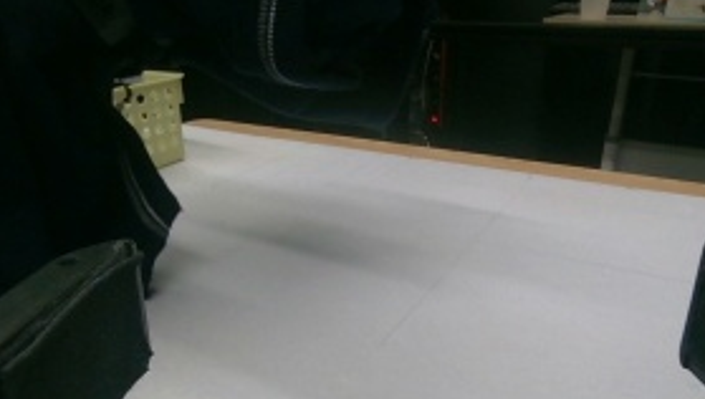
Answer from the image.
Calculate the distance from the point at (200, 261) to the point at (458, 77). (in cm) Tell me briefly.
=> My estimate is 167cm.
Is the point at (579, 26) further away from the camera than the point at (665, 251)?
=> Yes.
At what distance from the camera does the point at (200, 261) appear (cm)? Tell me briefly.
=> I'd estimate 35cm.
How far does the point at (620, 44) lie from the point of view of this shot (cm)? Tell me briefly.
=> It's about 107cm away.
